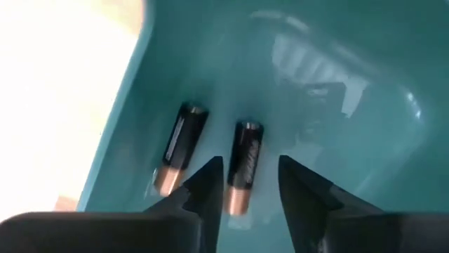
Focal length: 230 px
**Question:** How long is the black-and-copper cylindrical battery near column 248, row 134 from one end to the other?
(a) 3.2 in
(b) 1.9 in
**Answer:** (b)

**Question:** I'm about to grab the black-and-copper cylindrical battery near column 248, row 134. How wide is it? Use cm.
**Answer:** 1.2 cm

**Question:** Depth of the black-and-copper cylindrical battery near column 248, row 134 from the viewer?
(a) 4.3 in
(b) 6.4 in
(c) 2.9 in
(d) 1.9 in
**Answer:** (a)

